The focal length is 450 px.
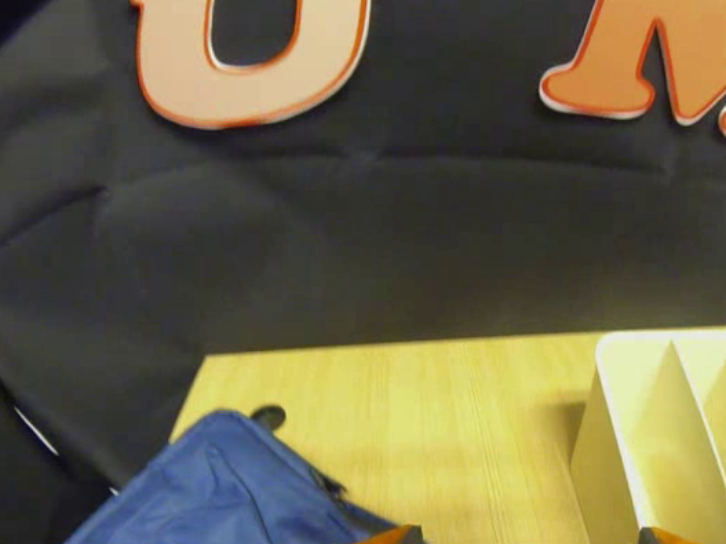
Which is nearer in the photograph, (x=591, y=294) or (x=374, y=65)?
(x=374, y=65)

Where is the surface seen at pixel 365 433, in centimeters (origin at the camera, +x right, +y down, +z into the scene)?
(-0.5, 22.5, 52.2)

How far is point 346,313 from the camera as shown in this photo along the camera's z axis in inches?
25.00

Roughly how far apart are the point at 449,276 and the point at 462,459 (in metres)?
0.27

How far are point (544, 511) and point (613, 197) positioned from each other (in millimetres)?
424

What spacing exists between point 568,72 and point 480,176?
0.17 m

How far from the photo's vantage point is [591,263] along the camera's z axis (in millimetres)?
528

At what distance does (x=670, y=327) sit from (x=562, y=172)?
1.273ft

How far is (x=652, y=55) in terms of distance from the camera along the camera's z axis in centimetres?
33.1

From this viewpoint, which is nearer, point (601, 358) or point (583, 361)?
point (601, 358)

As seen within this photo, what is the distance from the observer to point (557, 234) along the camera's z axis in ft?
1.68

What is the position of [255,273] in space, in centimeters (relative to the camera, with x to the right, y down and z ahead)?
(-14.8, -0.3, 59.7)

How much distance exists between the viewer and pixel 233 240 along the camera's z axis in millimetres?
564

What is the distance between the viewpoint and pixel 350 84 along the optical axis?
0.42 m

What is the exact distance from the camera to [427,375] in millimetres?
599

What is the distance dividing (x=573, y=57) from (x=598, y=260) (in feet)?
1.02

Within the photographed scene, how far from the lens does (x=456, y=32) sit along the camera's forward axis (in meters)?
0.37

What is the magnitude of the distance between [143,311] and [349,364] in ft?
1.13

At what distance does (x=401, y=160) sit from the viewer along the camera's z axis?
1.554 ft

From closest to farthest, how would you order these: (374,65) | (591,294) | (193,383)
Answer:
(374,65) < (591,294) < (193,383)

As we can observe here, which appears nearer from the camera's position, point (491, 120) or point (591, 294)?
point (491, 120)

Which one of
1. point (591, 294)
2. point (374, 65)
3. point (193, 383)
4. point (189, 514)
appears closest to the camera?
point (189, 514)

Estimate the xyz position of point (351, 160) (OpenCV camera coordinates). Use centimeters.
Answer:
(-1.9, -14.0, 48.2)
